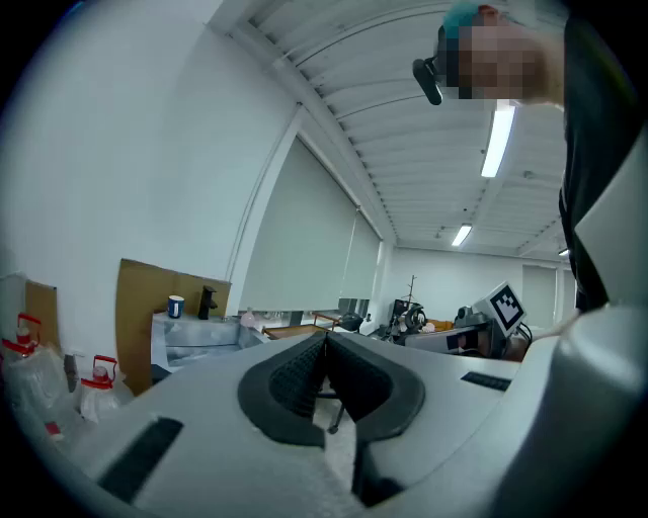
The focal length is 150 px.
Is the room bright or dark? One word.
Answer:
Bright
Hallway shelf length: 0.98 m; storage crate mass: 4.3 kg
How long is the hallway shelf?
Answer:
The hallway shelf is 0.98 m long.
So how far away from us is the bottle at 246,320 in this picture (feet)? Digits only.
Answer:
2.5
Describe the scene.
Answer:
A wide-angle view shows a white room with long ceiling lights and a large window covered by a pale blind. A dark gripper is in the foreground, with plastic containers with red caps and handles on the left. A person with a blurred face leans in at the upper right, near a black-and-white square marker.
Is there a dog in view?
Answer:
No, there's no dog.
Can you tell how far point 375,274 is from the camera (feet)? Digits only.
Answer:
12.8
